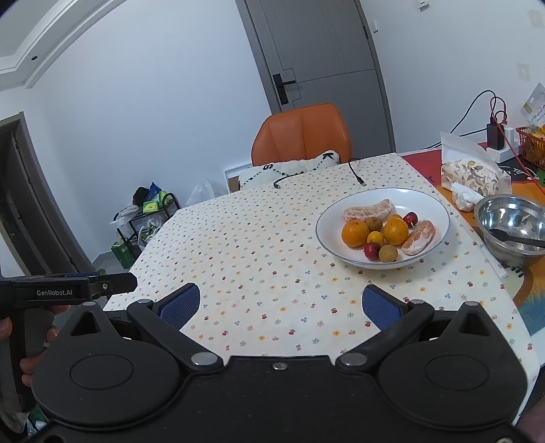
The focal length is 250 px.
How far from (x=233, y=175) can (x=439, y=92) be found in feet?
5.17

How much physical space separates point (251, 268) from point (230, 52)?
69.91 inches

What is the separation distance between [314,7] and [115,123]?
1874 mm

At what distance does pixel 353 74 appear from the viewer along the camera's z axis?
1597 millimetres

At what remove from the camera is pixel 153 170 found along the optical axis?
6.499 feet

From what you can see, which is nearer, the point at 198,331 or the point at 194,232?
the point at 198,331

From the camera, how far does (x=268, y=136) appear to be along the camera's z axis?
45.34 inches

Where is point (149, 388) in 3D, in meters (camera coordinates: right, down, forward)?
(-0.028, 0.035, 0.041)

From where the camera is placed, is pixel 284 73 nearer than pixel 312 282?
No

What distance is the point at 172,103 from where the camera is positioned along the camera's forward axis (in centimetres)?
171.6

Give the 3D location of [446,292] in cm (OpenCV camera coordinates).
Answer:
(20.1, 8.2, 25.3)

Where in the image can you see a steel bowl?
[511, 221]

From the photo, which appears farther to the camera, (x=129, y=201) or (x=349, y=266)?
(x=129, y=201)

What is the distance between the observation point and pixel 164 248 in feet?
1.90

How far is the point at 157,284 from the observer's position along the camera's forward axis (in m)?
0.45

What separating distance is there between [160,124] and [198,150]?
15.62 inches

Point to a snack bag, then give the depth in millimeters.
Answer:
(473, 173), 359 millimeters

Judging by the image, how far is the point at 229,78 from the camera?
164.3 cm

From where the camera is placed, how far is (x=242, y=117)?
1.79 meters
